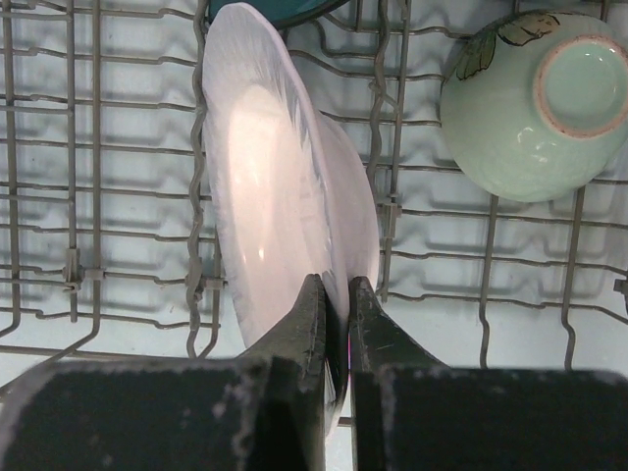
Question: Estimate the distance from the camera to point (244, 87). No need to be exact.
Answer: 8 inches

Question: Which one is less deep in the scene, point (254, 49) or point (183, 166)?
Answer: point (254, 49)

Question: Which sits closer to the camera, point (101, 318) or point (513, 81), in this frame?
Answer: point (513, 81)

Question: Find the depth of point (554, 336). No need to be exact.
Answer: 11 inches

Question: What's the depth of point (80, 347) in this frame? No need to be exact.
Answer: 12 inches

